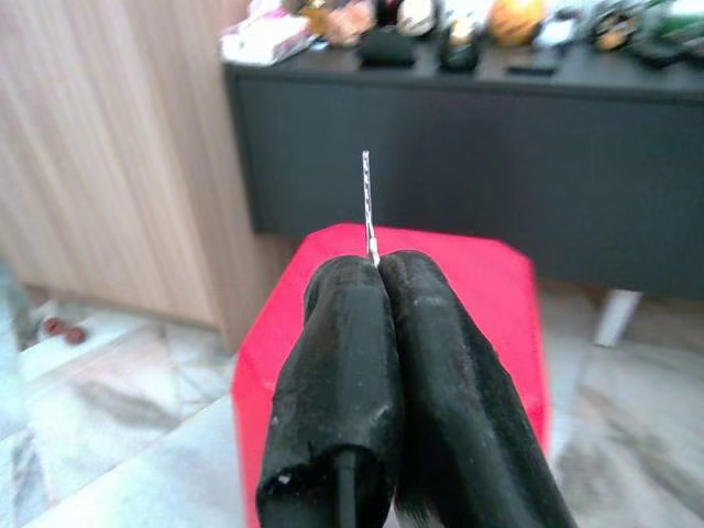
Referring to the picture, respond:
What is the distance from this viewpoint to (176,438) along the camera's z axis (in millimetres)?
786

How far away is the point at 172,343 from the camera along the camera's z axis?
3.144 ft

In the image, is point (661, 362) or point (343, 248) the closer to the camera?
point (343, 248)

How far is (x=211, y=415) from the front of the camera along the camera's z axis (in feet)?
2.687

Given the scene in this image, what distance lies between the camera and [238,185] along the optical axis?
84.4 centimetres

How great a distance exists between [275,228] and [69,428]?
1.727ft

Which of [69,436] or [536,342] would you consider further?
[69,436]

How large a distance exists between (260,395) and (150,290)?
616 millimetres

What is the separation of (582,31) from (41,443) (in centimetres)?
121.7

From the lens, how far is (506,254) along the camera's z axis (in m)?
0.485

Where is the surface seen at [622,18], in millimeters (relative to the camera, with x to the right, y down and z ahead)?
(473, -410, 766)

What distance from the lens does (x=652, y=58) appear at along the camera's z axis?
64.5 cm

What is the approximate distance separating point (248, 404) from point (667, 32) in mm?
860

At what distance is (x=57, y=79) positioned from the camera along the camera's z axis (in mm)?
646

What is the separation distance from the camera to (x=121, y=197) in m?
0.752

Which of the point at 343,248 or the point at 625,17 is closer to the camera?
the point at 343,248

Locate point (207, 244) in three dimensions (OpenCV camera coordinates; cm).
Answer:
(-24.9, -1.9, 78.1)
